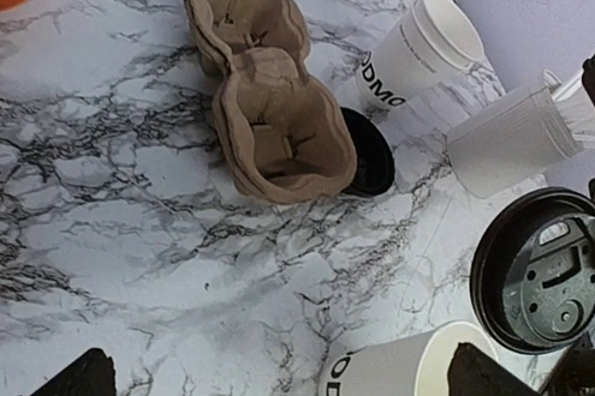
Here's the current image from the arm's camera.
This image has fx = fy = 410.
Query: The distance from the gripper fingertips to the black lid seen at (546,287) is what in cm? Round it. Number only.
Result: 15
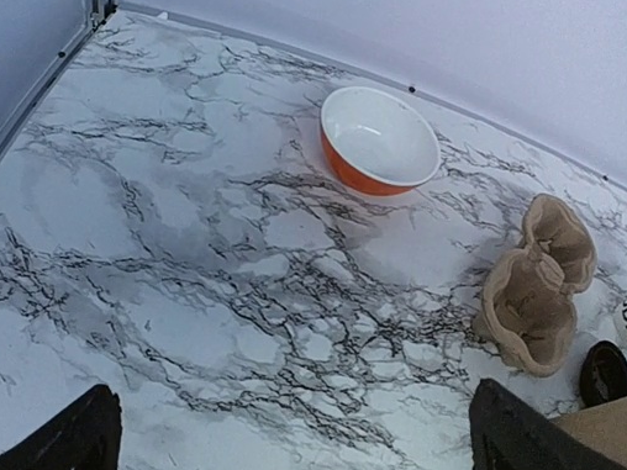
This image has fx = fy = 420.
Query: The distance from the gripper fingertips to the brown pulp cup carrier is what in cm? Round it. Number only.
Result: 33
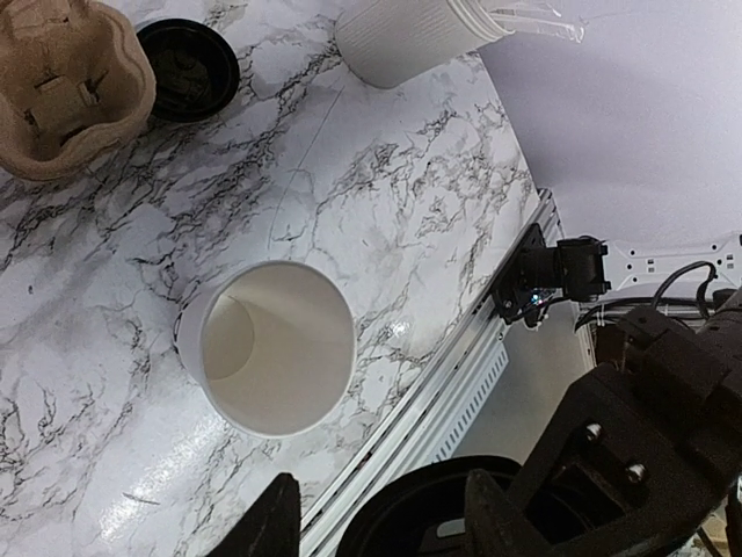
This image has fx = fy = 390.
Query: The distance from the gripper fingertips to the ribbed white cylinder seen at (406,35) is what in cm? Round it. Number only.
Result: 36
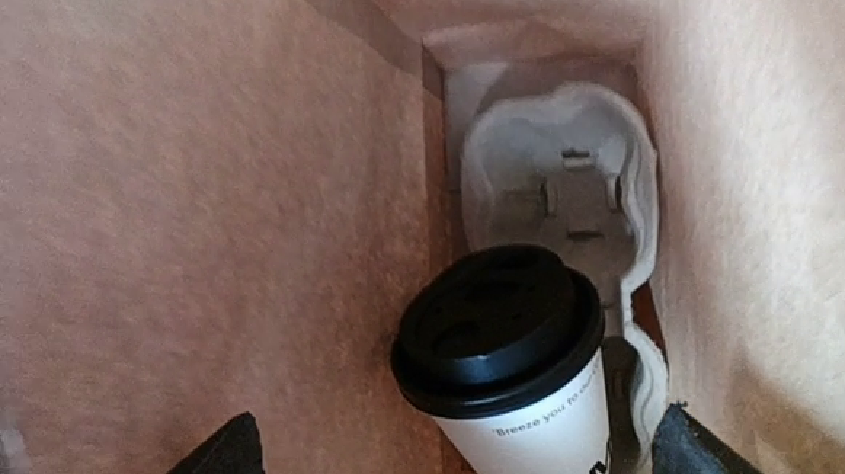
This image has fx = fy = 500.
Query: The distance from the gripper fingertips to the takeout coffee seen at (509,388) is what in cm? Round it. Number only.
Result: 7
